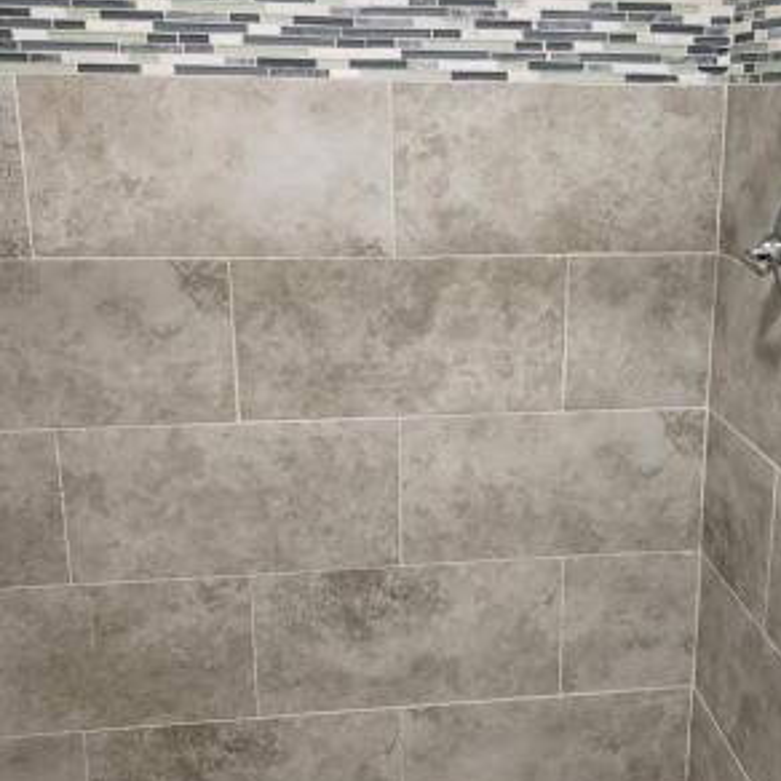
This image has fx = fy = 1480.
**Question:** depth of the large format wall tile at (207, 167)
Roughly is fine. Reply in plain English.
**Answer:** Approximately 245 cm.

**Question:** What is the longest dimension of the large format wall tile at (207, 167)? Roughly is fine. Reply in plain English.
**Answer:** Looks like 60 cm.

